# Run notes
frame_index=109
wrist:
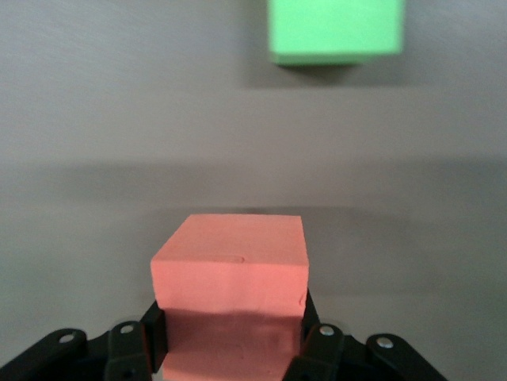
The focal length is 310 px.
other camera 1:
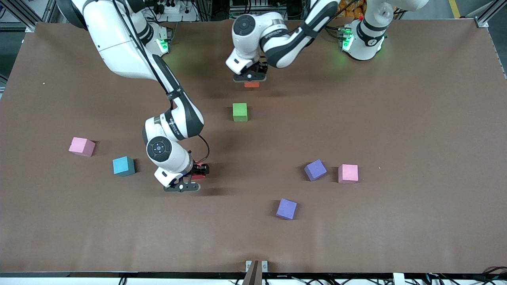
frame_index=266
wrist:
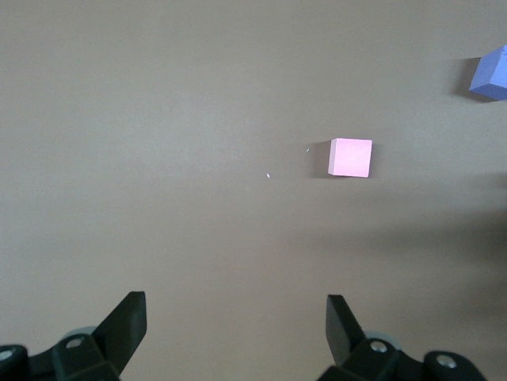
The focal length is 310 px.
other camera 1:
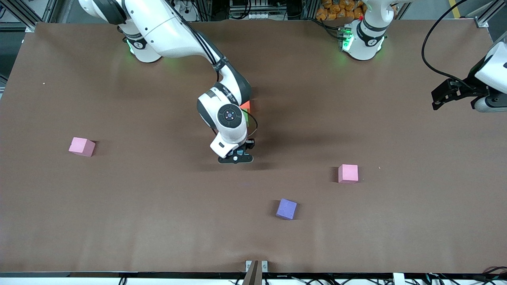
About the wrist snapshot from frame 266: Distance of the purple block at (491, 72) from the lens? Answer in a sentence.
I'd say 49.8 centimetres.
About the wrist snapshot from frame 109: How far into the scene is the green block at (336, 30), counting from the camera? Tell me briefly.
Roughly 14.0 centimetres.
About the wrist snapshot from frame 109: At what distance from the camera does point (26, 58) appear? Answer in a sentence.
The depth is 20.3 centimetres.
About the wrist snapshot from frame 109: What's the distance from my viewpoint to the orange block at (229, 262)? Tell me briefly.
11.5 centimetres.
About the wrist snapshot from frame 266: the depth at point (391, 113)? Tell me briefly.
Depth: 56.6 centimetres.
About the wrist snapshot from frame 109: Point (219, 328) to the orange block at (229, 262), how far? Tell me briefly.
Around 2.9 centimetres.
